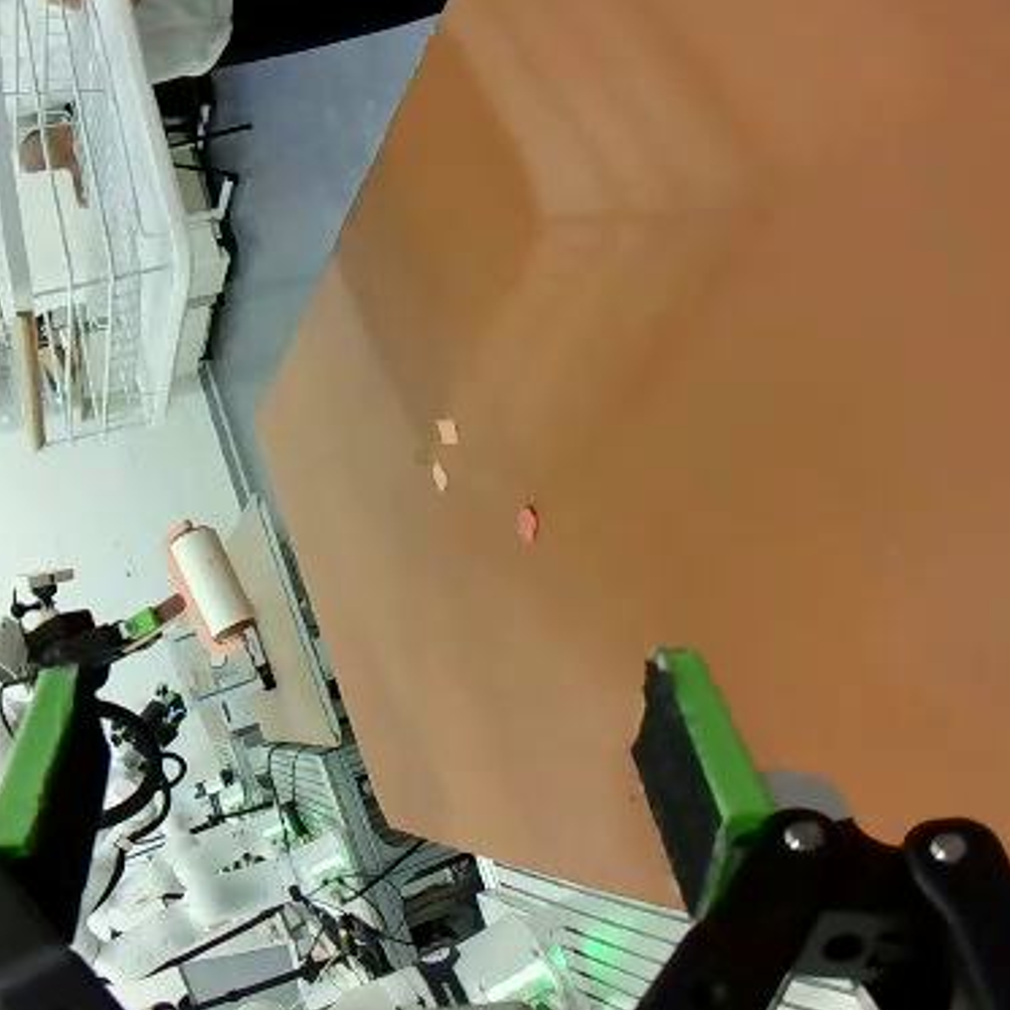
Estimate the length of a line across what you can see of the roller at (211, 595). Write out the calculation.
True span ≈ 13.7 cm
Endpoints: (179, 525), (237, 650)
Span in the image = sqrt((237 - 179)^2 + (650 - 525)^2) = 138 px
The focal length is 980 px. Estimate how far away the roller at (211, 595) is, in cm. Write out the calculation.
Distance from the camera = focal length * true span / span in the image = 980 * 13.7 / 138 = 97.3 cm
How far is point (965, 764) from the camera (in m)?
0.347
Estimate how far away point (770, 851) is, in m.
0.094
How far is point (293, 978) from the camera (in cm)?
265.2
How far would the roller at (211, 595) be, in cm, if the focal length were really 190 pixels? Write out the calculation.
Distance from the camera = focal length * true span / span in the image = 190 * 13.7 / 138 = 18.9 cm
